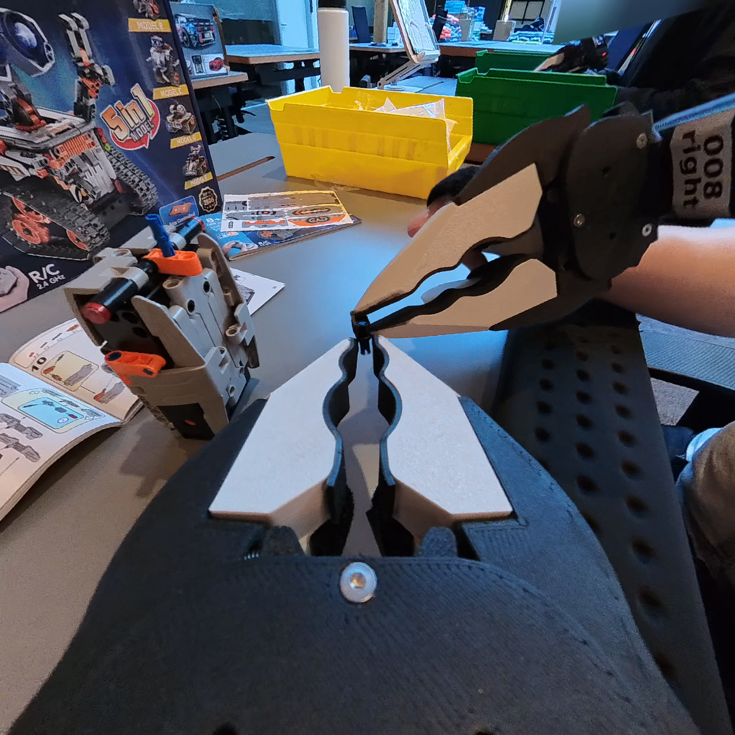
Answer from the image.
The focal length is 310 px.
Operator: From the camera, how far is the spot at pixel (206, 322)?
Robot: Maybe 16 centimeters.
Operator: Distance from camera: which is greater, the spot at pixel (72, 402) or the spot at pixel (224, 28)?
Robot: My answer is the spot at pixel (224, 28).
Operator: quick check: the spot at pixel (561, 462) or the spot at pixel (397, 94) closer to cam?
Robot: That would be the spot at pixel (561, 462).
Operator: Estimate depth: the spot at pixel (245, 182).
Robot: 52 centimeters or so.
